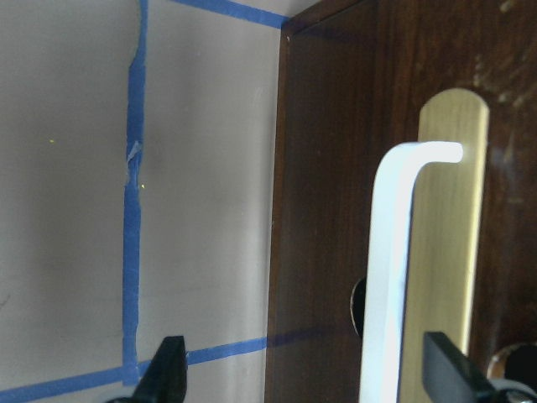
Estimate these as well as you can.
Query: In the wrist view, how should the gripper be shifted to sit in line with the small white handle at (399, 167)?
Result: right 3.3 centimeters, up 7.2 centimeters
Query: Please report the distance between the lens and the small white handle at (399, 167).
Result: 13.8 centimeters
